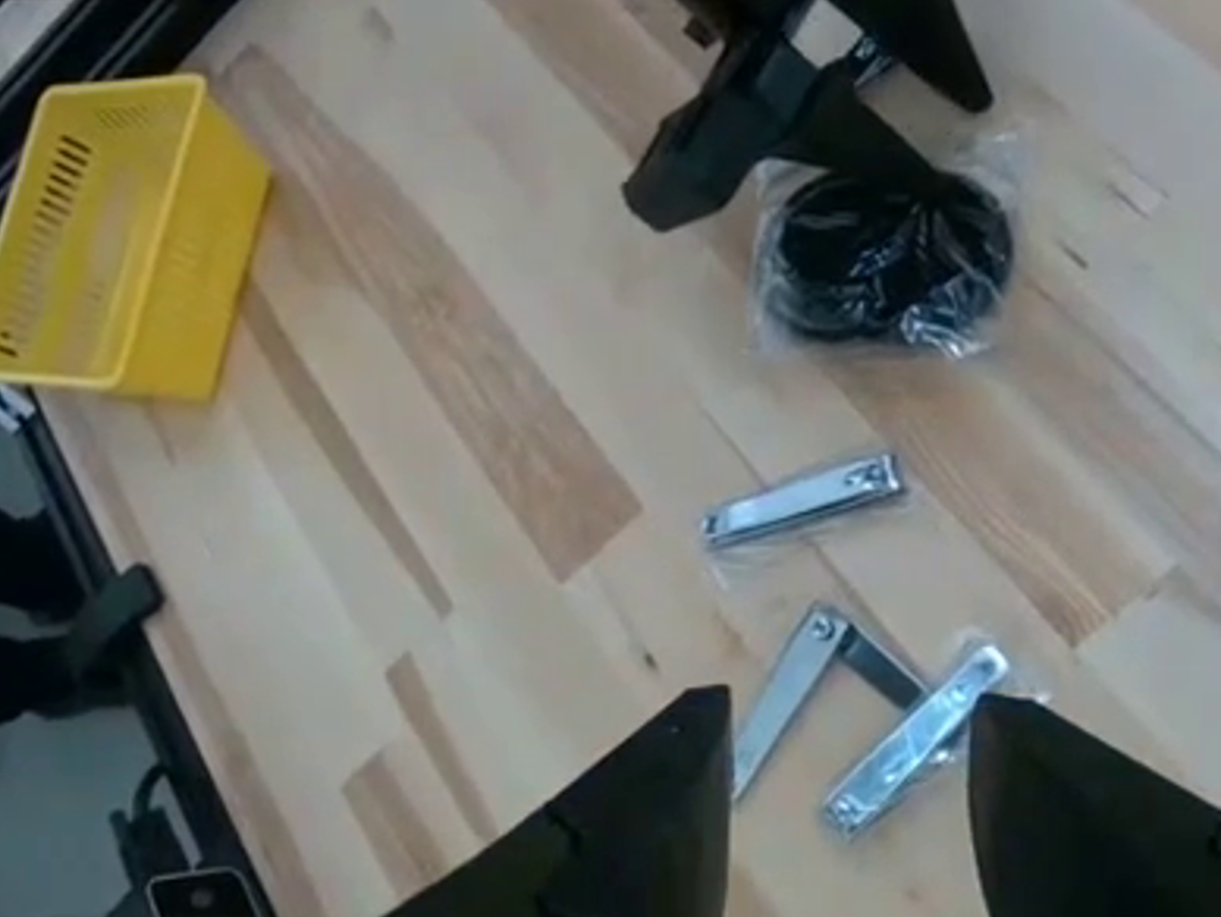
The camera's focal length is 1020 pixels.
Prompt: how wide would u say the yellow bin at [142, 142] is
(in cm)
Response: About 12.1 cm

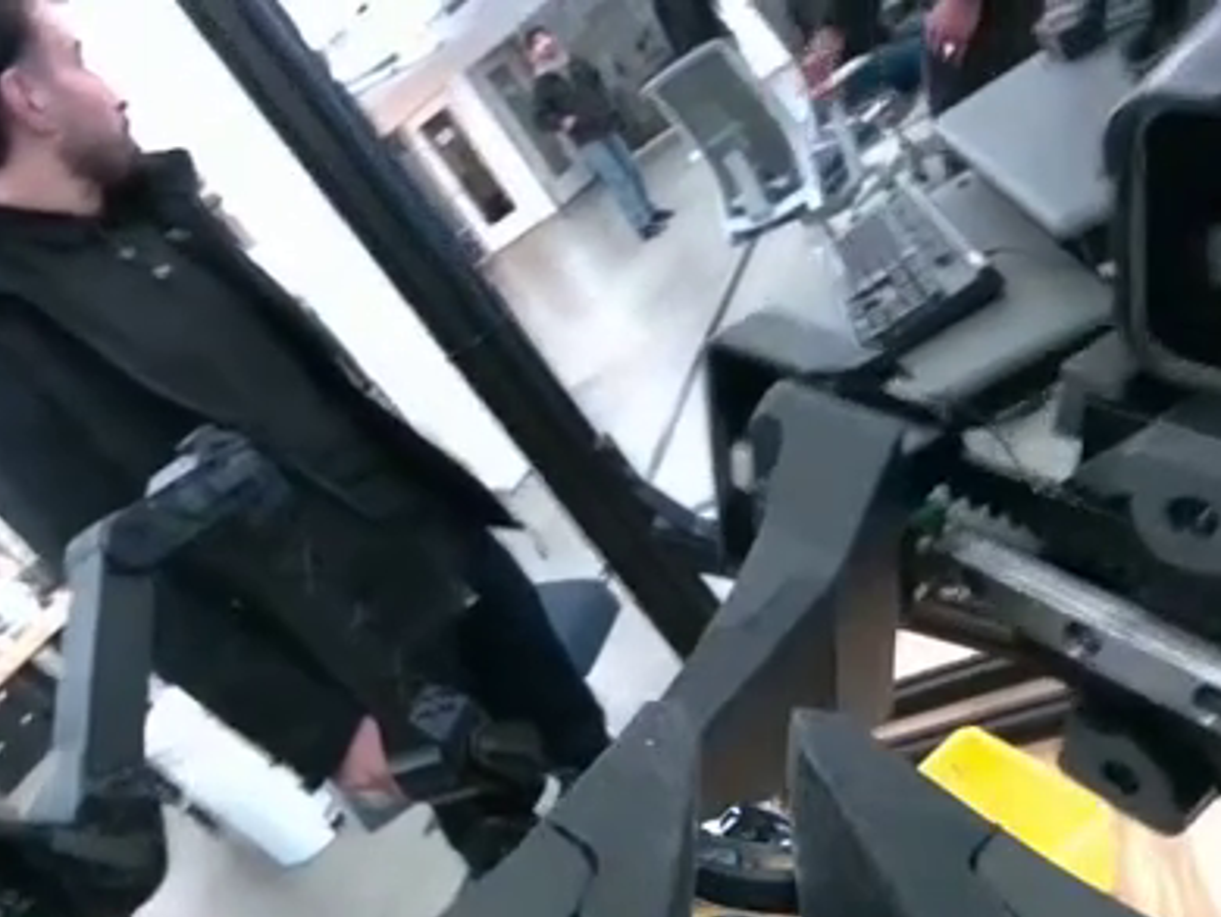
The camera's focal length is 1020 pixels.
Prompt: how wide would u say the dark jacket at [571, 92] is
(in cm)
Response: About 37.4 cm

